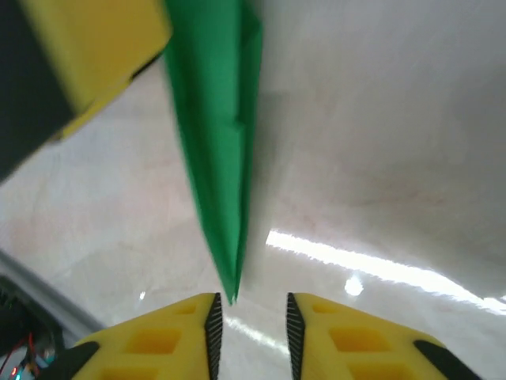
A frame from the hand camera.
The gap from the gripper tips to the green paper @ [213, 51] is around 10.6 cm.
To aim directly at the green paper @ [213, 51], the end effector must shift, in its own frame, up.
